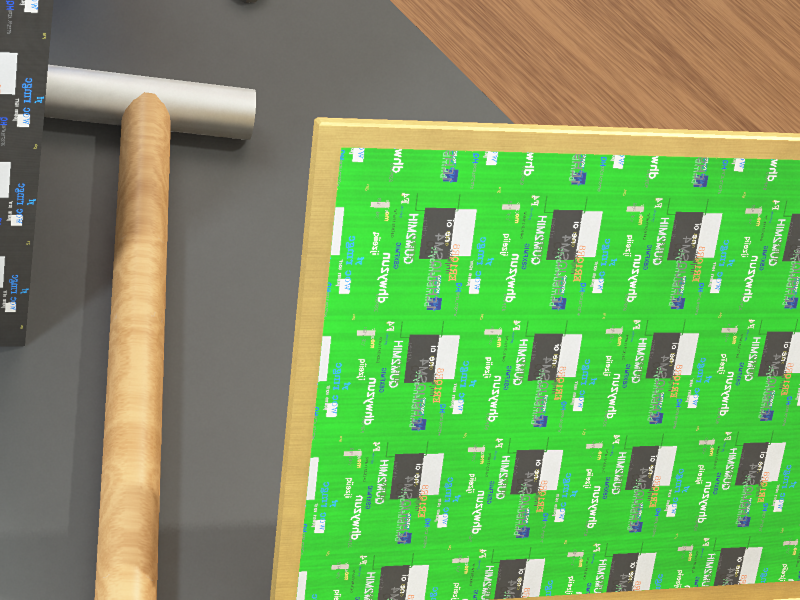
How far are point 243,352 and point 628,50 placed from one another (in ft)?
4.506

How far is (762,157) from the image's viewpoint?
62.3cm

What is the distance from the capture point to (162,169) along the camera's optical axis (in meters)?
0.776

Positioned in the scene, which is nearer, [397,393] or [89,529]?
[397,393]

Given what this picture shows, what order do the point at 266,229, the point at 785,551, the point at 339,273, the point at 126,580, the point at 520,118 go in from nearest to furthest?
the point at 339,273, the point at 126,580, the point at 785,551, the point at 266,229, the point at 520,118

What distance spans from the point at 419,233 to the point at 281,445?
16.6cm

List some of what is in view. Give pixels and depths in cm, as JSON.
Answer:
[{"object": "hammer", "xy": [139, 294], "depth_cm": 72.1}]

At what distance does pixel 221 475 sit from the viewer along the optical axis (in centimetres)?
70.1

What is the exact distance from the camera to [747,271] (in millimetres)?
641

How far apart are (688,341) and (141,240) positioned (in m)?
0.263

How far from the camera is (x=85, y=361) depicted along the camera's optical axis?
2.369 feet

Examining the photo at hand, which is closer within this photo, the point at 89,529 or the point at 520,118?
the point at 89,529

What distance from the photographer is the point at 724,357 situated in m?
0.655

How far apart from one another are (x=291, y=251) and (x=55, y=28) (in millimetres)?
190

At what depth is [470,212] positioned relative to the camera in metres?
0.597

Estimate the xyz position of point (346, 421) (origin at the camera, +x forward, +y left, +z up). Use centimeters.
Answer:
(61.7, 2.1, -4.8)

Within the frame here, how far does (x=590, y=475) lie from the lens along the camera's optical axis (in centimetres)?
65.9

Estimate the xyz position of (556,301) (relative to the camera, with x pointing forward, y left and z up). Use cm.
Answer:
(62.2, -6.2, -0.1)
